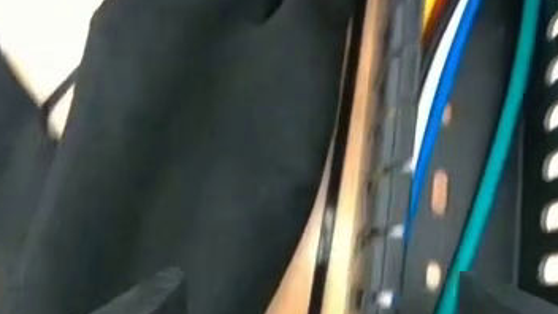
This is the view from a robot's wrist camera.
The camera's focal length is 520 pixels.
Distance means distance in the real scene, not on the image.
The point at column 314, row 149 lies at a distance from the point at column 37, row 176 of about 8 centimeters.
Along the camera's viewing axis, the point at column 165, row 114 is 14 centimeters out.
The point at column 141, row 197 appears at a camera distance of 14 centimeters.
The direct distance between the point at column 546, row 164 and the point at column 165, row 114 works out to 11 centimeters.
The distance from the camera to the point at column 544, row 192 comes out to 14 centimeters.
